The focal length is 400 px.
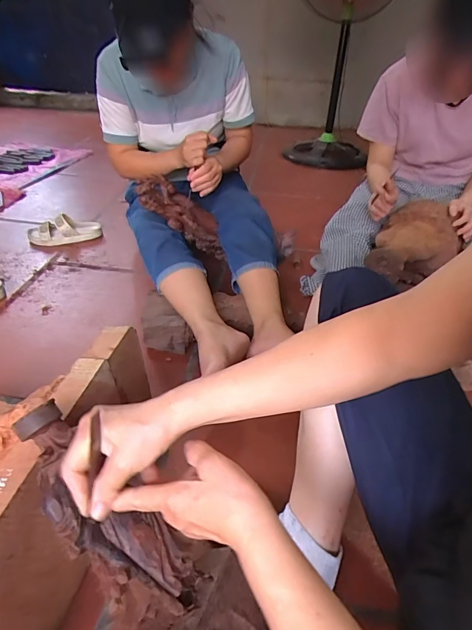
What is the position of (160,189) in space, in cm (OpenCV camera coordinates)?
(-18.1, -30.1, 96.1)

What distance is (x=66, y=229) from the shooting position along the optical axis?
127.5 centimetres

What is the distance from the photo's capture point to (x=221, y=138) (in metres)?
1.175

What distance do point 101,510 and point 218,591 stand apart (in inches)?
6.09

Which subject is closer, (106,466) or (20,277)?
(106,466)

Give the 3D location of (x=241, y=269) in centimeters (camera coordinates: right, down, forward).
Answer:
(1.2, -10.6, 92.4)

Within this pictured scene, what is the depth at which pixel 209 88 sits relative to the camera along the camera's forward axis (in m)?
1.042

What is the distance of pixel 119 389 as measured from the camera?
23.60 inches

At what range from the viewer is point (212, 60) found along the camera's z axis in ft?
3.116

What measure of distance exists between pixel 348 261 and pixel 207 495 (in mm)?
881

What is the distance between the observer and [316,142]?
220.1cm

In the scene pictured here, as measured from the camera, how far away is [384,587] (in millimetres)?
556

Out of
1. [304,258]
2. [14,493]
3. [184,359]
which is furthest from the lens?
[304,258]

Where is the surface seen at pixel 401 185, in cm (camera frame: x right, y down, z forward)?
(51.3, -40.1, 123.7)

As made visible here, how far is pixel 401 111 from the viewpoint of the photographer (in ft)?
3.808

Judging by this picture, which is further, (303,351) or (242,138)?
(242,138)

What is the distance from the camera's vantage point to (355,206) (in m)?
1.176

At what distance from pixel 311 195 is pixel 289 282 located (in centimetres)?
74.0

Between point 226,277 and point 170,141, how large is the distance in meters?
0.410

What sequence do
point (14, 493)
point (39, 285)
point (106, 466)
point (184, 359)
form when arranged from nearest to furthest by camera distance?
point (106, 466), point (14, 493), point (184, 359), point (39, 285)

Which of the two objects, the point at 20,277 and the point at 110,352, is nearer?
the point at 110,352

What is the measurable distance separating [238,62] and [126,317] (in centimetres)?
71.2

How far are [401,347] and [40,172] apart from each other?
6.370 ft
